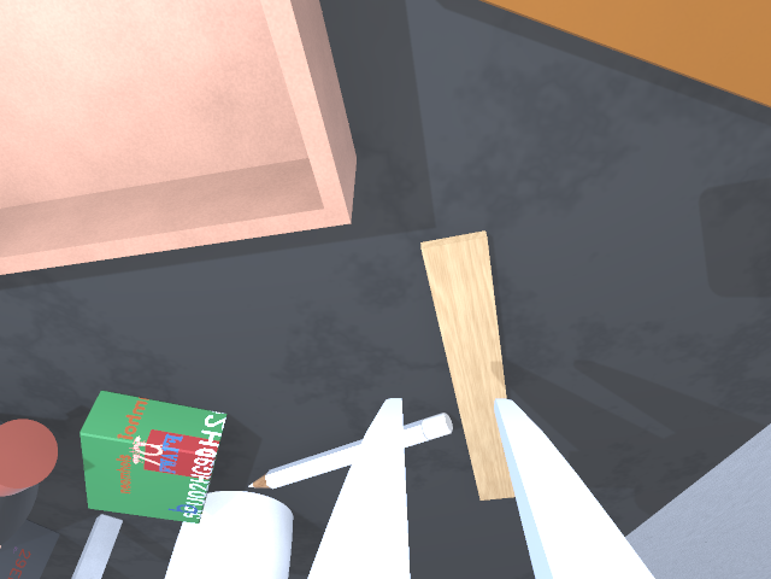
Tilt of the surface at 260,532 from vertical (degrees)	2
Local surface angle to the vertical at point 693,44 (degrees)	90
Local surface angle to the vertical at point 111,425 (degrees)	0
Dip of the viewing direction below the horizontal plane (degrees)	47
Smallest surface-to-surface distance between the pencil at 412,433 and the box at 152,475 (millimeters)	22
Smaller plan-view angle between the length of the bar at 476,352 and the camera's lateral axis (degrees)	77
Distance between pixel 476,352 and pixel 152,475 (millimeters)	175
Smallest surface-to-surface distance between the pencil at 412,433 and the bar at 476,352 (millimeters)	5
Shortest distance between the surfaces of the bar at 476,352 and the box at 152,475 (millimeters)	117
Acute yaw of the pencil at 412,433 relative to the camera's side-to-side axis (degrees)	31
